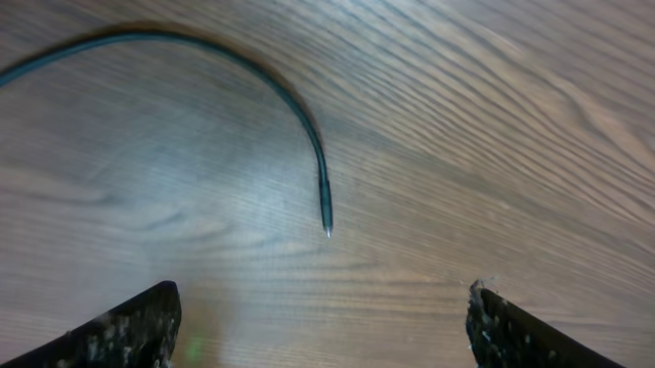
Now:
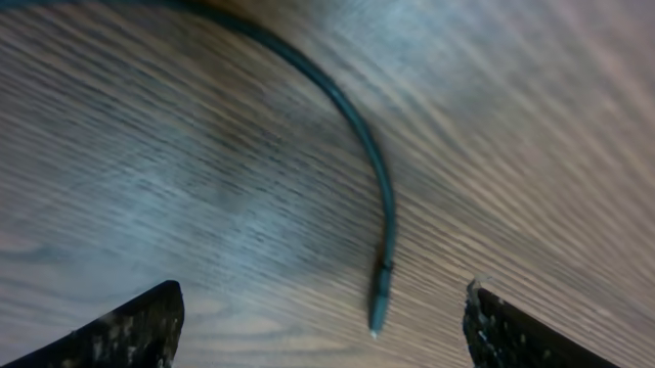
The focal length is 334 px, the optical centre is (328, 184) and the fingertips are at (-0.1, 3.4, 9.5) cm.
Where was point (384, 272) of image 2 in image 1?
[323, 188]
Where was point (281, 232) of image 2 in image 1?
[251, 169]
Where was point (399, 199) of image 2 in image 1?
[324, 138]
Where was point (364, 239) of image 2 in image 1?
[308, 168]
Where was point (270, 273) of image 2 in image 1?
[250, 199]
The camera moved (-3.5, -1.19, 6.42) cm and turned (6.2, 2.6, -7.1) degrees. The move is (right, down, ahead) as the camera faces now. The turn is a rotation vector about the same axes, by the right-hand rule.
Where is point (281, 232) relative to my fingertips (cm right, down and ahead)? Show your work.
Match in image 1: (251, 169)
Lens distortion: small
Corrected for the turn = (251, 169) rotated by (-6.2, -2.6, 7.1) degrees = (235, 195)
Shift in x = 235 - 281 = -46 px
Pixels from centre = 235 - 328 = -93 px
Depth = (focal length · move right - pixels from centre · move ahead) / shift = (334 · (-3.5) - (-93) · 6.42) / (-46) = (-1169 - (-597.06)) / (-46) = -571.94 / (-46) = 12.4 cm
Right of the camera = (x - centre x) · depth / focal length = (281 - 328) · 12.4 / 334 = -1.7 cm
Down from the camera = (y - centre y) · depth / focal length = (232 - 184) · 12.4 / 334 = 1.8 cm
From the fingertips = (right, down, depth) - fingertips = (-1.7, 1.8, 12.4) - (-0.1, 3.4, 9.5) = (-1.6, -1.6, 2.9) cm
Would the fingertips close on that exact spot? no
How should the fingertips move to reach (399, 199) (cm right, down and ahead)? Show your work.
Match in image 1: (324, 138)
Lens distortion: small
Corrected for the turn = (324, 138) rotated by (-6.2, -2.6, 7.1) degrees = (312, 173)
Shift in x = 312 - 399 = -87 px
Pixels from centre = 312 - 328 = -16 px
Depth = (focal length · move right - pixels from centre · move ahead) / shift = (334 · (-3.5) - (-16) · 6.42) / (-87) = (-1169 - (-102.72)) / (-87) = -1066.28 / (-87) = 12.3 cm
Right of the camera = (x - centre x) · depth / focal length = (399 - 328) · 12.3 / 334 = 2.6 cm
Down from the camera = (y - centre y) · depth / focal length = (199 - 184) · 12.3 / 334 = 0.6 cm
From the fingertips = (right, down, depth) - fingertips = (2.6, 0.6, 12.3) - (-0.1, 3.4, 9.5) = (2.7, -2.8, 2.8) cm
Would the fingertips close on that exact spot? no
